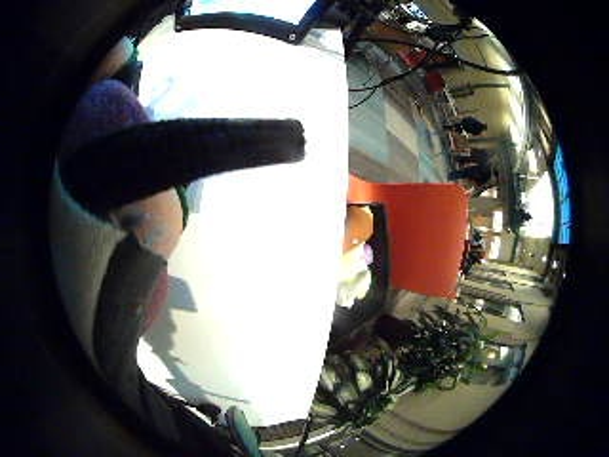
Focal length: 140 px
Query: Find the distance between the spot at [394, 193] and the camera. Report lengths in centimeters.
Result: 42.6
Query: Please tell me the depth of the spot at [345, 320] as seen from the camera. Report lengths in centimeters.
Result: 39.2
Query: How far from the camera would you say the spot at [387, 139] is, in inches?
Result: 52.6
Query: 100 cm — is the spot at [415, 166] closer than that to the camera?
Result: no
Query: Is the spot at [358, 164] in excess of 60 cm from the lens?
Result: yes
